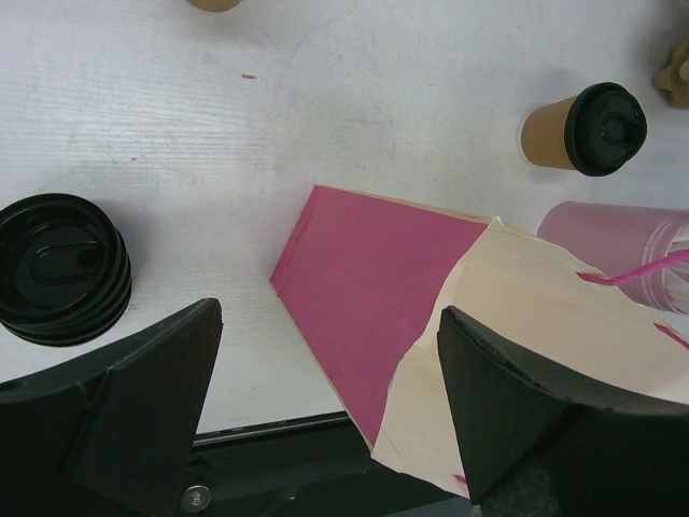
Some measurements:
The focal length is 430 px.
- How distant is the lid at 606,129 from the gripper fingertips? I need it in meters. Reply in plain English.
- Right now, the lid at 606,129 is 0.390 m from the gripper tips.
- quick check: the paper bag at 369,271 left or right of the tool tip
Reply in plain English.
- In this image, the paper bag at 369,271 sits on the gripper's right.
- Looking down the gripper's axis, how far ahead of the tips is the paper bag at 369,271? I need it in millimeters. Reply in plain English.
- Only counting the approach direction, the paper bag at 369,271 is forward of the fingertip plane by 66 mm.
